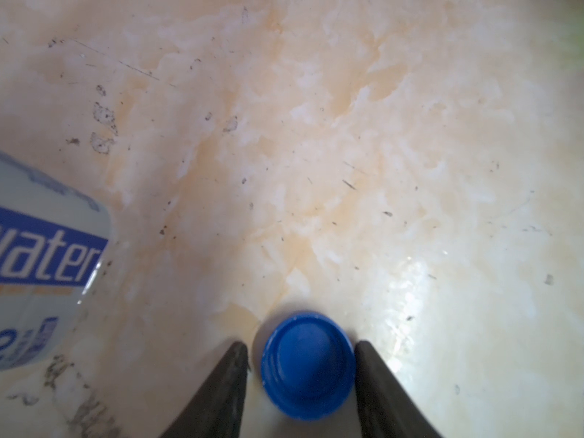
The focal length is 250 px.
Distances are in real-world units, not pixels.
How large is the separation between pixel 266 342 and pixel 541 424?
10.5 cm

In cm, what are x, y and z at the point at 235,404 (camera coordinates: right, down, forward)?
(-1.8, 5.4, 7.8)

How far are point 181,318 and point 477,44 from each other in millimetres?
197

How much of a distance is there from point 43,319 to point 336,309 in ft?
0.316

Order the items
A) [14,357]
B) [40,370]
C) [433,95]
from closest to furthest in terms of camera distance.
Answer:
[14,357], [40,370], [433,95]

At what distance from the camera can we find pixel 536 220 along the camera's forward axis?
10.7cm

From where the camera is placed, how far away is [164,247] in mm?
110

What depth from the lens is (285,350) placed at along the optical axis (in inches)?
3.72

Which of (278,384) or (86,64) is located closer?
(278,384)

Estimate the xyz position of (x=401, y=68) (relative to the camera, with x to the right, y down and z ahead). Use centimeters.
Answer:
(5.9, -7.5, 12.8)

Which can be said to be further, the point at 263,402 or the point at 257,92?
the point at 257,92

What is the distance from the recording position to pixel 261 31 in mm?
138

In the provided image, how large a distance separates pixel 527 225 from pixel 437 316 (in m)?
0.058

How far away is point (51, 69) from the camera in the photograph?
0.136m

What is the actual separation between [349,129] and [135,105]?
0.361 ft

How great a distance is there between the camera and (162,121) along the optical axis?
4.93 inches

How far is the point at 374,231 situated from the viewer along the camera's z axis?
0.108m

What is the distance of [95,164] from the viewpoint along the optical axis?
0.121 metres

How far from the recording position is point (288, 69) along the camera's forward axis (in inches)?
5.14

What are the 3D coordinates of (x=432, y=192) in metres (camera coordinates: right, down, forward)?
(0.065, -0.011, 0.111)

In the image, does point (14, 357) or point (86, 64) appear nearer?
point (14, 357)

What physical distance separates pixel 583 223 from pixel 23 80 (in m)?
0.284

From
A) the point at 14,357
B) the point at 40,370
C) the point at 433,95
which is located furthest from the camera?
the point at 433,95
